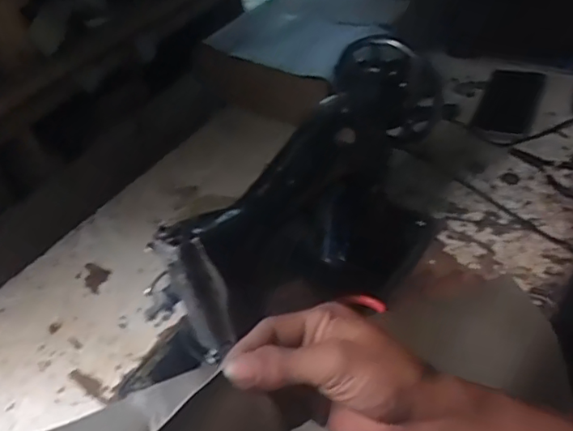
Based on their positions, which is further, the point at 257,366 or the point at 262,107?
the point at 262,107

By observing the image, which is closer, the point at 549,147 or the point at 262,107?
the point at 549,147

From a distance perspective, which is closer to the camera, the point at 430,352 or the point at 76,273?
the point at 430,352

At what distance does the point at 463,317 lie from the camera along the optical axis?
550 mm

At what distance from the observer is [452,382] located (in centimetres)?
33.6

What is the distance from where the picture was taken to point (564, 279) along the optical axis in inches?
22.70

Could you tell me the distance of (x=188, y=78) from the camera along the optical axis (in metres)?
0.885

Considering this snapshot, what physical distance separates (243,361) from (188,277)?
0.432 ft

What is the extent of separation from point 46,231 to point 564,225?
27.82 inches

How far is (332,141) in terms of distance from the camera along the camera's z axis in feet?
1.702

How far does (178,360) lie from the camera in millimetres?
565

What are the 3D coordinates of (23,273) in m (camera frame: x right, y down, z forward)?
(-0.341, 0.075, 0.702)

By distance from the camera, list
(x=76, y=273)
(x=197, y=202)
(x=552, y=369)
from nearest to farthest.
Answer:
1. (x=552, y=369)
2. (x=76, y=273)
3. (x=197, y=202)

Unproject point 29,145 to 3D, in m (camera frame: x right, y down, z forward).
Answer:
(-0.364, -0.099, 0.765)

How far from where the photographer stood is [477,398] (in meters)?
0.338

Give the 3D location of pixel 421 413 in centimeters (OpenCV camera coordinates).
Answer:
(8.1, 11.9, 32.6)

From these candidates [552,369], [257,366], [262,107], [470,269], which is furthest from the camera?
[262,107]

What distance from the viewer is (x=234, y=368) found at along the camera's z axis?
1.048ft

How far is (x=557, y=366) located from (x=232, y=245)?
325mm

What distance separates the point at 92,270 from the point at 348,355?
0.452m

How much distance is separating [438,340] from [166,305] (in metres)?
0.268

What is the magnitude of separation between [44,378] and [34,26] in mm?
482

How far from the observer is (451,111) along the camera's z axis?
0.815m
